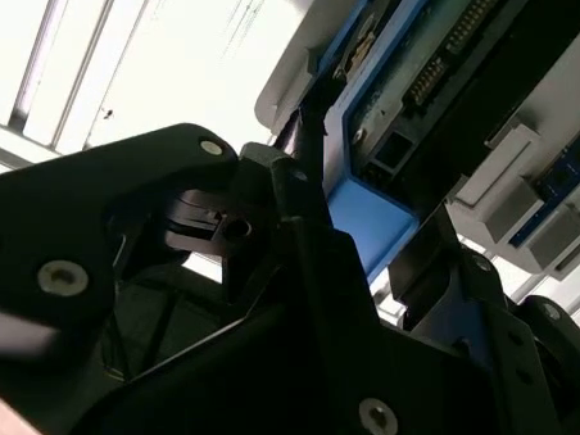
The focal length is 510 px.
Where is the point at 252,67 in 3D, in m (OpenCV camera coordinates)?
(-0.019, -0.078, 0.263)

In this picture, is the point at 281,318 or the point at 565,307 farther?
the point at 565,307

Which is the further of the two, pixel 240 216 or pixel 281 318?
pixel 240 216

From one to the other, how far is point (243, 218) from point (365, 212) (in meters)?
0.030

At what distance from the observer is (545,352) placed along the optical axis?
4.03 inches

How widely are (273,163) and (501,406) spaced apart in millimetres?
70

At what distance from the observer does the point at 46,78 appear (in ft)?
0.897

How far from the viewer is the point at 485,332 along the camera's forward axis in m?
0.090

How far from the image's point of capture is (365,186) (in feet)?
0.385

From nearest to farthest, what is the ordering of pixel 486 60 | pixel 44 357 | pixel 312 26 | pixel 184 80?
1. pixel 44 357
2. pixel 486 60
3. pixel 312 26
4. pixel 184 80

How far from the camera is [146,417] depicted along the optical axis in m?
0.062

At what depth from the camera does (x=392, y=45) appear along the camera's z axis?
0.436ft

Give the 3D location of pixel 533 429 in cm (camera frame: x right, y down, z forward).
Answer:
(3.5, 3.0, 7.1)

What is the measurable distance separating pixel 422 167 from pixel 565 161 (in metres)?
0.188

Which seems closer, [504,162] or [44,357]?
[44,357]

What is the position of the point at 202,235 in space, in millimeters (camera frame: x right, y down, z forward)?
(-18, 4, 109)

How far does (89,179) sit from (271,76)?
19.0 cm

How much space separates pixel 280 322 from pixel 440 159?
58 millimetres

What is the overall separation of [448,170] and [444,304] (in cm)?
3.1

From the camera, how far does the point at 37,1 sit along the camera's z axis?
0.830 feet

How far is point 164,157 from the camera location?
3.84 inches

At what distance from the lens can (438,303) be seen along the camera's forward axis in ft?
0.373

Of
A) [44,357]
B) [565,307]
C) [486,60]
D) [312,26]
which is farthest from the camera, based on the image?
[565,307]
